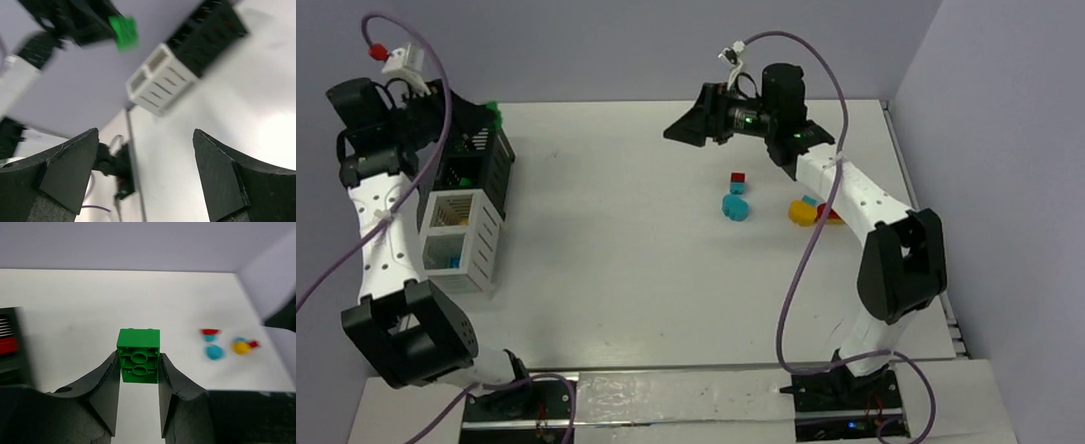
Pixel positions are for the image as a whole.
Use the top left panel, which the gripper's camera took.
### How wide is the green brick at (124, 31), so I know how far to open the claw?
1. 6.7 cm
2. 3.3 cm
2.

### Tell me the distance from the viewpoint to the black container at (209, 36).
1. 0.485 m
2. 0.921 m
1.

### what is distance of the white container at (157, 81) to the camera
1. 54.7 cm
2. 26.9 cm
1.

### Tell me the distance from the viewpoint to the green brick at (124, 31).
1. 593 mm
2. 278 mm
2.

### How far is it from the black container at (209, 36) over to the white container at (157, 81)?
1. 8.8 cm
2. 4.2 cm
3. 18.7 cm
3.

